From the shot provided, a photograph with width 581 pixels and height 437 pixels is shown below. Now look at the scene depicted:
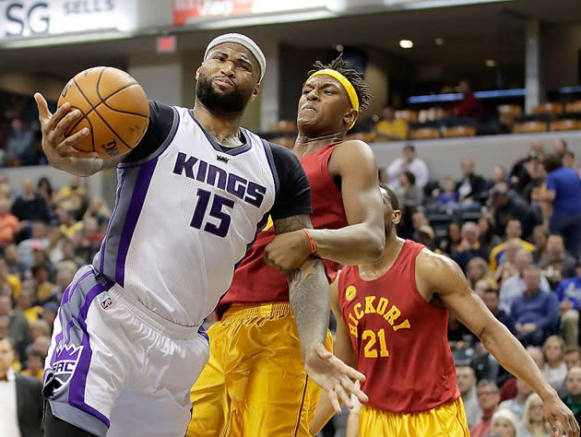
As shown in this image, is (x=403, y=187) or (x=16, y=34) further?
(x=16, y=34)

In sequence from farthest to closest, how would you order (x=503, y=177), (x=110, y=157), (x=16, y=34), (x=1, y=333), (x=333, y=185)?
(x=16, y=34) → (x=503, y=177) → (x=1, y=333) → (x=333, y=185) → (x=110, y=157)

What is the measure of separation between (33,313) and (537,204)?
21.9 ft

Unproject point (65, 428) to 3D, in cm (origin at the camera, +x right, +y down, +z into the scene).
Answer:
(-81, 75, 324)

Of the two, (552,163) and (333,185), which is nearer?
(333,185)

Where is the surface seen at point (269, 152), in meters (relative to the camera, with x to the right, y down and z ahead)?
(-0.09, -0.28, 3.84)

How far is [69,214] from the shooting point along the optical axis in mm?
15320

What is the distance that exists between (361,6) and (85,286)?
13.9m

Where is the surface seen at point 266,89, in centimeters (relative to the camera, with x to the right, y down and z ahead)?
(-52, -275, 1934)

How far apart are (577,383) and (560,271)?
112 inches

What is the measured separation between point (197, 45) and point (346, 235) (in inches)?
627

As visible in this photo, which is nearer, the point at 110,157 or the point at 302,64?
the point at 110,157

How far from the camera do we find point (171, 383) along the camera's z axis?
3605 millimetres

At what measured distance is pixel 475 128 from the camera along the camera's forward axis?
1595 centimetres

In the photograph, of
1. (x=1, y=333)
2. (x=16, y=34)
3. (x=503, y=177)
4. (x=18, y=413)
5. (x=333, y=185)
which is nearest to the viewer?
(x=333, y=185)

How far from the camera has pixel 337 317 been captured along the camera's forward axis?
5.39m

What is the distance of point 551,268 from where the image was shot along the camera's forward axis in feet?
32.6

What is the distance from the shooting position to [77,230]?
13.8m

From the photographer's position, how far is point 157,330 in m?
3.54

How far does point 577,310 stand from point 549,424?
4.55 m

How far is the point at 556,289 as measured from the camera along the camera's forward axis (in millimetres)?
9516

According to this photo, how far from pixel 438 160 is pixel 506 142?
3.81 ft

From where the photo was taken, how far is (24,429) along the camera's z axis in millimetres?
7648
